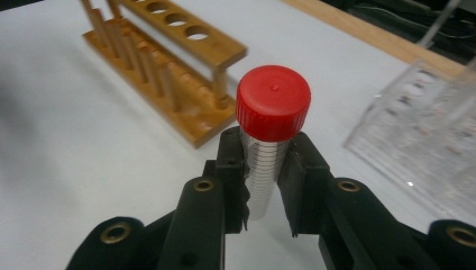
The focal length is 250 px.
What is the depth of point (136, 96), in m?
0.285
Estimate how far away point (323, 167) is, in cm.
7.4
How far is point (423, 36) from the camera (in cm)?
149.4
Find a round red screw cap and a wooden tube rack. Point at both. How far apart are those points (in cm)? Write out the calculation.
Round red screw cap: at (273, 92), depth ≈ 6.5 cm
Wooden tube rack: at (191, 98), depth ≈ 26.4 cm
Difference in the image plane ≈ 6.6 cm
Depth difference = 26.4 - 6.5 = 19.9 cm
Total distance = √(difference in the image plane² + depth difference²) = √(6.6² + 19.9²) = 21.0 cm
